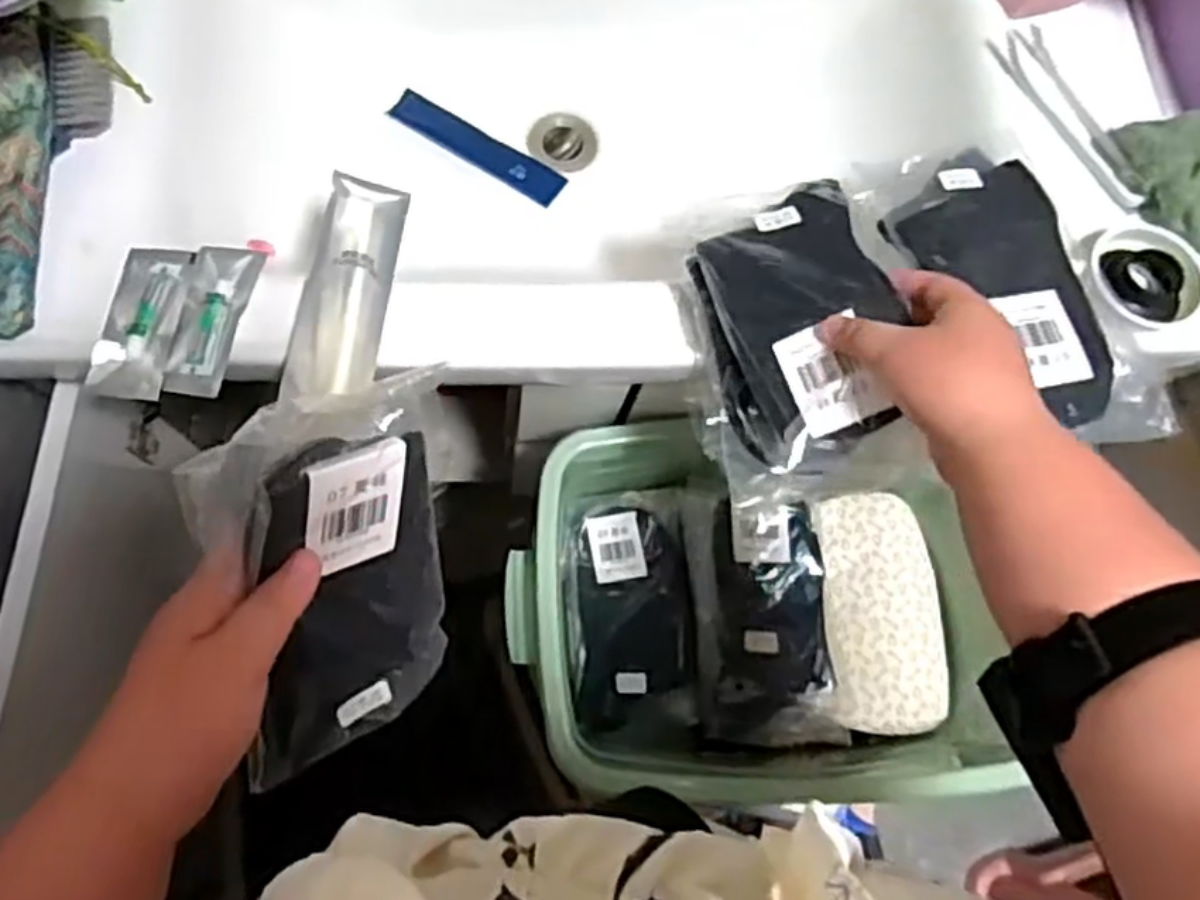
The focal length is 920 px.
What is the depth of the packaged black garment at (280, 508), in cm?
38.7
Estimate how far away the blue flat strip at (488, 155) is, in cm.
77.5
